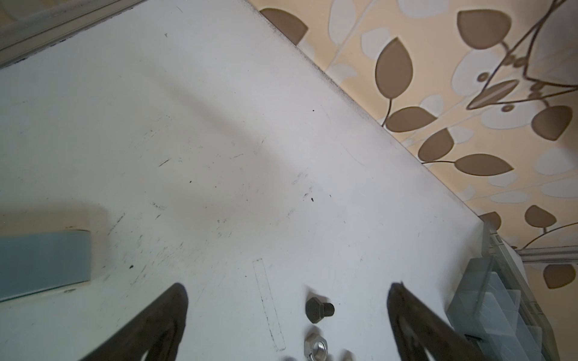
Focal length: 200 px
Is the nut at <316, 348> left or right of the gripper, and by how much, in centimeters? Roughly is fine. From here, 3 centimeters to the right.
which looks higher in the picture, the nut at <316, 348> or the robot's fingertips The robot's fingertips are higher in the picture.
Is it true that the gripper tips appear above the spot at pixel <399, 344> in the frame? Yes.
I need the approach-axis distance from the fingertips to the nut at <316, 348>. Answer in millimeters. The nut at <316, 348> is 58 millimeters ahead.
